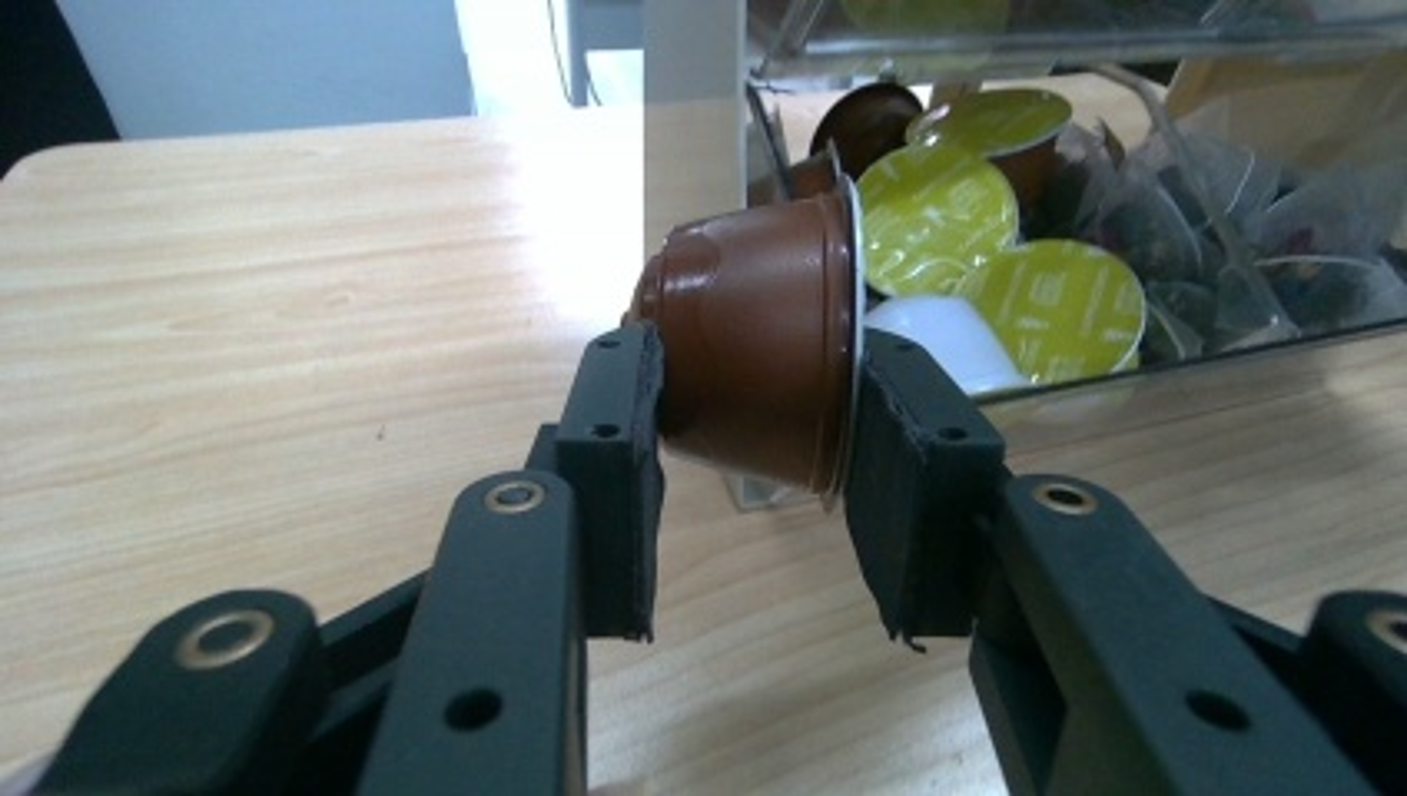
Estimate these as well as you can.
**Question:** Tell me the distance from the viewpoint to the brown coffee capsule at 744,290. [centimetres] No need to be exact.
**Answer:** The depth is 10 centimetres.

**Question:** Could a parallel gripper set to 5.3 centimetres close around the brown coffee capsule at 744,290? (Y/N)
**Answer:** Y

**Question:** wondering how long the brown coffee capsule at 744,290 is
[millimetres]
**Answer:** Looks like 38 millimetres.

